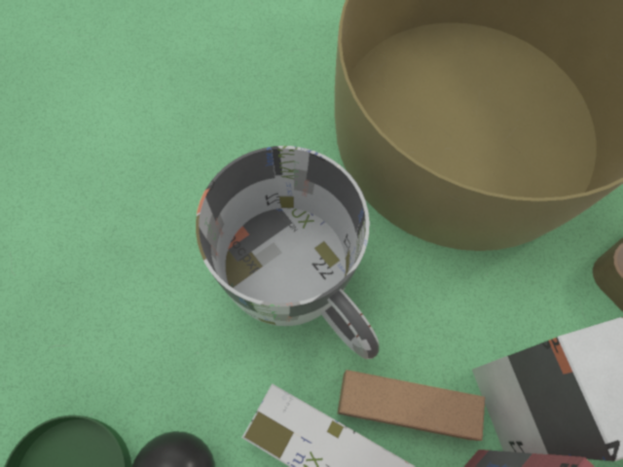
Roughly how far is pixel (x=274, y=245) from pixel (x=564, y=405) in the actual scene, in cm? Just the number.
20

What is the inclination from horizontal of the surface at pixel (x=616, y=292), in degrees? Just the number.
90

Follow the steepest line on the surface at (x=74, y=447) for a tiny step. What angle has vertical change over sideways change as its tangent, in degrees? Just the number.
0

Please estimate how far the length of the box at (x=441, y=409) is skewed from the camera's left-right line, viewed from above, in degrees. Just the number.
11

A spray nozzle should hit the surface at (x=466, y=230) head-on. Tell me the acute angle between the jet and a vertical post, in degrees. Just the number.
87

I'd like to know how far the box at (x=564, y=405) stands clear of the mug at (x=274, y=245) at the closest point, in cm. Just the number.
7

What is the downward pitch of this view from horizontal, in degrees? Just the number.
69

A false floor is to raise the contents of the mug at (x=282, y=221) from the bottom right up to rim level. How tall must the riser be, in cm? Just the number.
7

